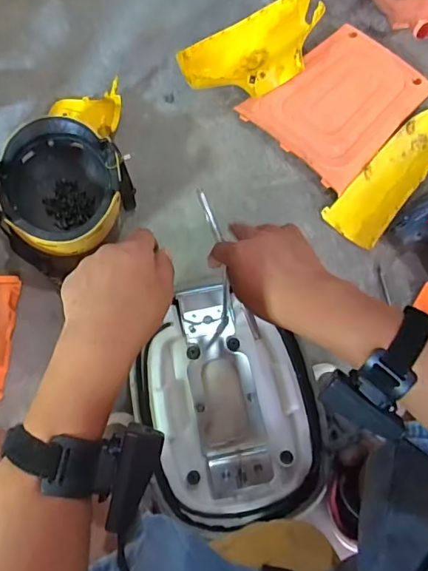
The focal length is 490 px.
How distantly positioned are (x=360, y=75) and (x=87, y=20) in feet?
2.00

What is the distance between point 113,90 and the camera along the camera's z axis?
3.007 feet

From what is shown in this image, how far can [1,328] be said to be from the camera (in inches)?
33.36

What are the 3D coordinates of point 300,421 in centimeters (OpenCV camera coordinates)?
(12.6, 20.1, 75.9)

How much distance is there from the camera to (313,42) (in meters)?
1.08

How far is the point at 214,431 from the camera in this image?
0.78m

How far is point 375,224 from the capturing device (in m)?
0.92

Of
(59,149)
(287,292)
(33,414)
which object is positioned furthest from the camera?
(59,149)

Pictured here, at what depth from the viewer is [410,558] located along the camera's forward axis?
17.85 inches

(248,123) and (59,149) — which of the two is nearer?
(59,149)

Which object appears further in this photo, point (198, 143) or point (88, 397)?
point (198, 143)

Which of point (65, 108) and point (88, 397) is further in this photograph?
point (65, 108)

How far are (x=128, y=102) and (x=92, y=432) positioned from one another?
2.658 ft

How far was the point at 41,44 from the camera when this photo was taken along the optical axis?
103.2cm

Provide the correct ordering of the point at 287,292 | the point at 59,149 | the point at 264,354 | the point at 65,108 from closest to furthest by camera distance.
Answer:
the point at 287,292
the point at 264,354
the point at 59,149
the point at 65,108

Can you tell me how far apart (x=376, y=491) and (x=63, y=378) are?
0.34 meters

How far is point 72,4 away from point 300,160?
0.65 metres

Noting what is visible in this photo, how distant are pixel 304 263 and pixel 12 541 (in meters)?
0.30

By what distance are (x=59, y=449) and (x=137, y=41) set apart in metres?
0.96

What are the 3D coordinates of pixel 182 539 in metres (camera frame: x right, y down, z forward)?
(-0.033, 0.250, 0.500)

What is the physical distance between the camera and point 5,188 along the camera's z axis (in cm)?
79.5

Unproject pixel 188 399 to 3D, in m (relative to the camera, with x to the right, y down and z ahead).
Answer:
(-0.044, 0.176, 0.775)

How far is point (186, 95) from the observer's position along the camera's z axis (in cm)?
99.7
